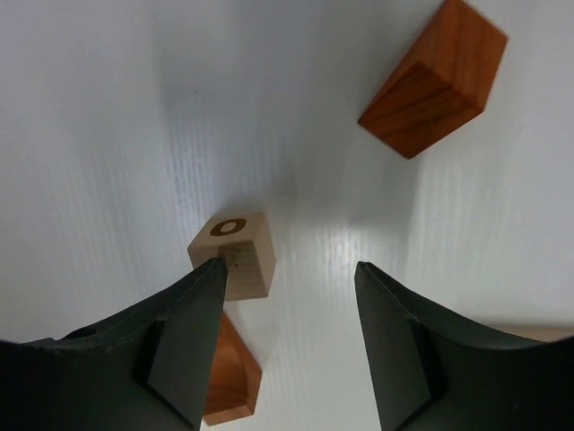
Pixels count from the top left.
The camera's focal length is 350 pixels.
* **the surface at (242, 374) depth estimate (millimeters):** 197
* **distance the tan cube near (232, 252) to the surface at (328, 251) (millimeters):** 52
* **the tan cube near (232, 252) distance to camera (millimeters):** 149
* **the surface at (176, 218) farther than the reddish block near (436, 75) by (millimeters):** 61
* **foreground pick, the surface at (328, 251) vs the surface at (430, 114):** surface at (430, 114)
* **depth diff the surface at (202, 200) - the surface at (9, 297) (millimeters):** -34
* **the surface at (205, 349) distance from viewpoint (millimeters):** 116
